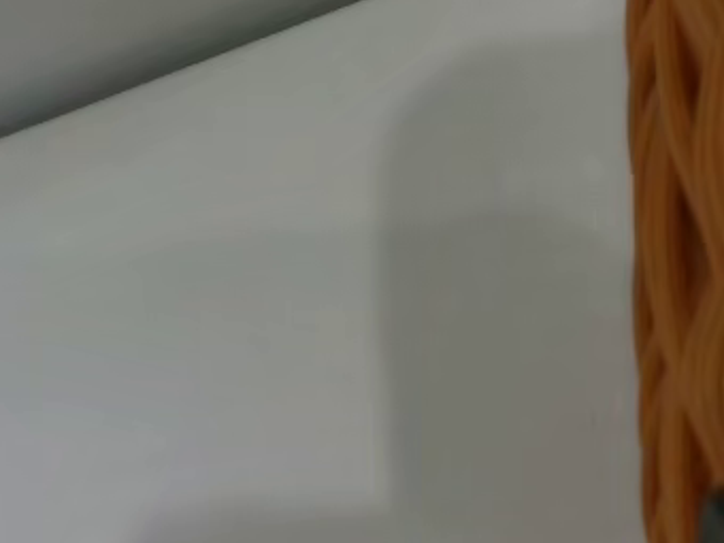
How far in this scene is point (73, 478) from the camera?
0.33 meters

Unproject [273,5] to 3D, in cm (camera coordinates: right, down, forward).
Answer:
(-2.8, -8.6, 42.0)

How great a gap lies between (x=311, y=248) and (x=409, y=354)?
40mm

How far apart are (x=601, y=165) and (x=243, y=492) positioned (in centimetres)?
13.2

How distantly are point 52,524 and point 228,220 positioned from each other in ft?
0.30

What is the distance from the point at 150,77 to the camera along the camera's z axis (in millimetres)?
425

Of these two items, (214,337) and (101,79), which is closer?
(214,337)

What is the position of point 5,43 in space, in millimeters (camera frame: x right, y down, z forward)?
(-108, -69, 395)

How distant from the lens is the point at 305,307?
34.4cm

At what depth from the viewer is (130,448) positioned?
332 mm

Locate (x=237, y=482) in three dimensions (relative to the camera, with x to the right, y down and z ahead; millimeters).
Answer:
(-32, 54, 329)

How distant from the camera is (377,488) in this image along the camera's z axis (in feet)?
1.07

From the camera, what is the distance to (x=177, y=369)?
0.34m

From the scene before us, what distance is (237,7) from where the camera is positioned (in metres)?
0.42

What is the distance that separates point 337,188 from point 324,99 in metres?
0.03

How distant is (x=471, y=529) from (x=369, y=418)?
0.124 feet

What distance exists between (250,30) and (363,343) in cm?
13.4

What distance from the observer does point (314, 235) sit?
13.90 inches

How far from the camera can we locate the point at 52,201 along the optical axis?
14.09 inches

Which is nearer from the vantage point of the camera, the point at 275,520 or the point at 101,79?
the point at 275,520

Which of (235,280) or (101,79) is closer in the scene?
(235,280)
